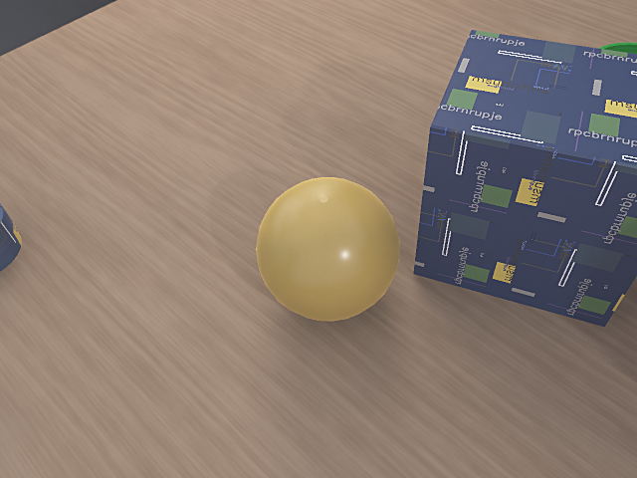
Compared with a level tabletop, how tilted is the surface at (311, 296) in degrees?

about 77°

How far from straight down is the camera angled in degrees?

about 40°

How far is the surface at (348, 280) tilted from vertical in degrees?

about 26°

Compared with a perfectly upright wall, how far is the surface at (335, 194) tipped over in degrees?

about 80°

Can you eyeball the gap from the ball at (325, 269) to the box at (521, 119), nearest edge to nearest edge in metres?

about 0.01 meters

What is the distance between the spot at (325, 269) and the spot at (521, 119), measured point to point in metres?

about 0.10 meters

